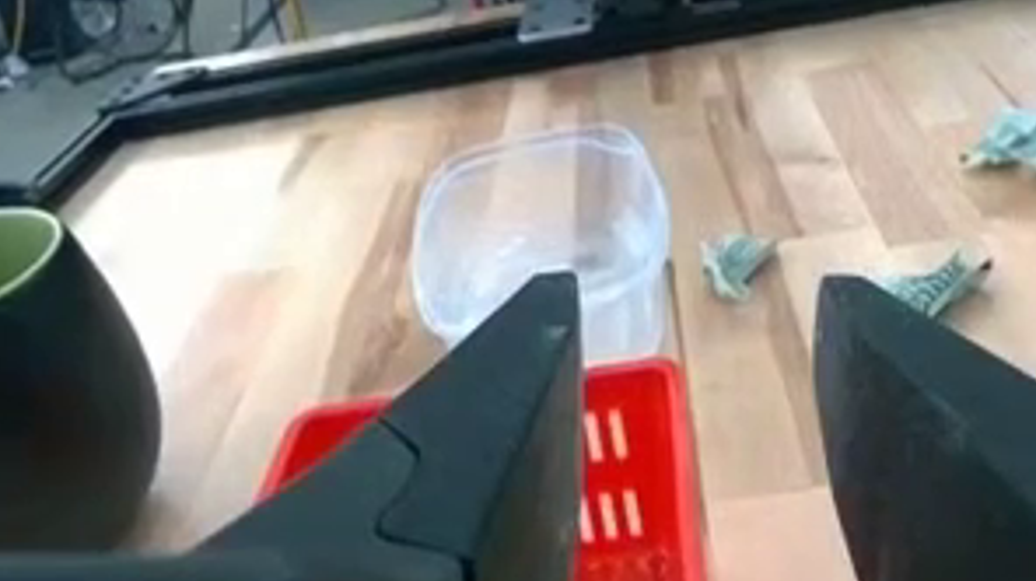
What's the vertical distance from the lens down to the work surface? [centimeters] 21.3 centimetres
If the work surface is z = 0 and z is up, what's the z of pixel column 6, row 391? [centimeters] 4.5 centimetres
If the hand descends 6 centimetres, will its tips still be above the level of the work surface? yep
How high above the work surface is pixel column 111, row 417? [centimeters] 2.2 centimetres
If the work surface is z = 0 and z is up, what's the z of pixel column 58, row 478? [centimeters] 1.7 centimetres
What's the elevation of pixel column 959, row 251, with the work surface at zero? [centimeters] 0.0 centimetres
